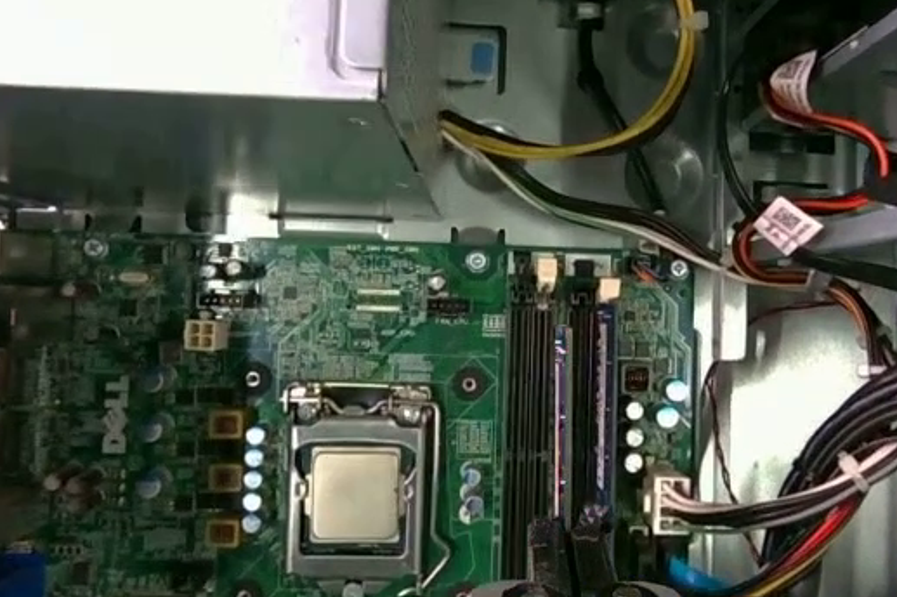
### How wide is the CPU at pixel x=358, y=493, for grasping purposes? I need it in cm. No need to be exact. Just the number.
3

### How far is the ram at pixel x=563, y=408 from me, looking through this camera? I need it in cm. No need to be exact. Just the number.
24

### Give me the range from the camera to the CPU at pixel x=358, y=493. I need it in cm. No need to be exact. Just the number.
23

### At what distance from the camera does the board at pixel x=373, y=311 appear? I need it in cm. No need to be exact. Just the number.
24

